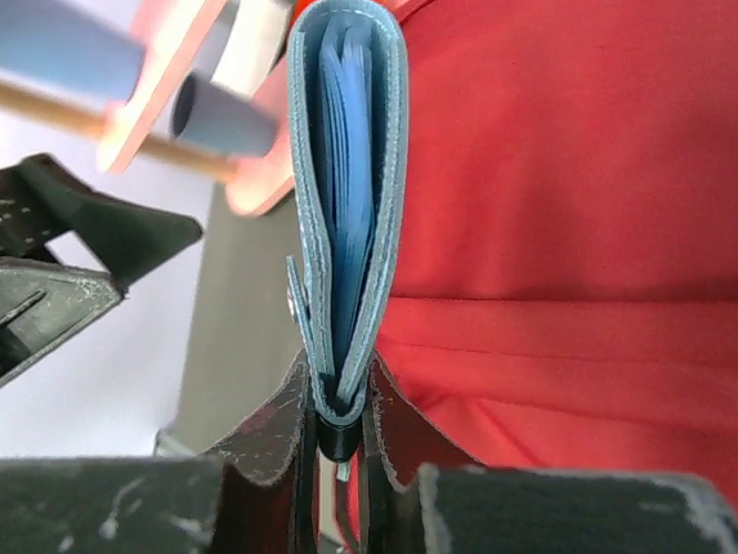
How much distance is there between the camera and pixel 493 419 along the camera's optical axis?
0.286 m

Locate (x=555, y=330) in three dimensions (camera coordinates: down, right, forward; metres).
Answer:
(0.023, 0.081, 0.221)

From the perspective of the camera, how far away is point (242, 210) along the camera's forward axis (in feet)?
2.120

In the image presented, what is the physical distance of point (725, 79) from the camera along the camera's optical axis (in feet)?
0.592

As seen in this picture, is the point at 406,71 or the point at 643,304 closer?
the point at 406,71

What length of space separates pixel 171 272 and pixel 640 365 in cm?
74.6

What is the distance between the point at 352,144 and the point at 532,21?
18.4cm

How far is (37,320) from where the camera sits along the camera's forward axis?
0.758 ft

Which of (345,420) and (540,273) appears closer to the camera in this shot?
(345,420)

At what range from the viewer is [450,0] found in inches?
11.37

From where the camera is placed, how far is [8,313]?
230mm

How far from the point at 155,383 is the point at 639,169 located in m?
0.774

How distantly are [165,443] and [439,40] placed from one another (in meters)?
0.721

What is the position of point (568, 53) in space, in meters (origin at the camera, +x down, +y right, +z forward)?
(-0.098, 0.088, 0.226)

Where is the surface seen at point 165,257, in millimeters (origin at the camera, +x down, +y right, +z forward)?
(-13, -130, 320)

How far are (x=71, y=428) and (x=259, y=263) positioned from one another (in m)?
0.390

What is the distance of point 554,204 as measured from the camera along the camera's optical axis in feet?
0.753

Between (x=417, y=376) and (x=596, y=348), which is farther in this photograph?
(x=417, y=376)

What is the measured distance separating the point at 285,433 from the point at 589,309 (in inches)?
6.47

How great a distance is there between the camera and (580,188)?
8.69 inches

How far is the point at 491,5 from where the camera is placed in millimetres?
261

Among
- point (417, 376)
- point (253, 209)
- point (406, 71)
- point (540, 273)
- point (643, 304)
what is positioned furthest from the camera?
point (253, 209)

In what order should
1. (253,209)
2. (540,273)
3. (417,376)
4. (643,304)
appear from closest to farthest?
(643,304) < (540,273) < (417,376) < (253,209)
